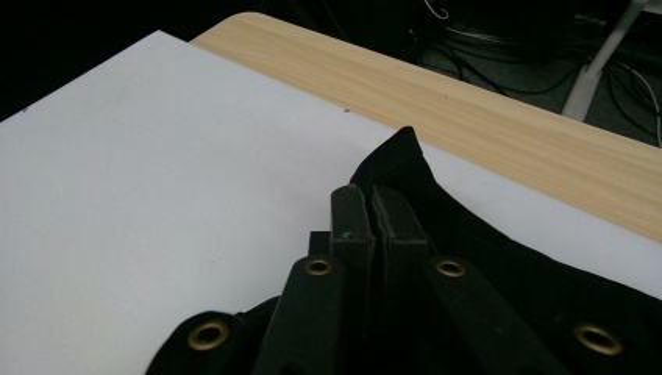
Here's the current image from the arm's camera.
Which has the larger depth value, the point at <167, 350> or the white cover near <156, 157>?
the white cover near <156, 157>
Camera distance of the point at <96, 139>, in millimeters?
225 millimeters
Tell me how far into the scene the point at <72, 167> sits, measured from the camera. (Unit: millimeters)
211 millimeters
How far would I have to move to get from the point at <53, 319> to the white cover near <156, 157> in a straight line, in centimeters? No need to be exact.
10 centimeters
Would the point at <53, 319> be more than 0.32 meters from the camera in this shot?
nope
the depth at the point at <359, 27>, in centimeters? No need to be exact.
116 centimeters
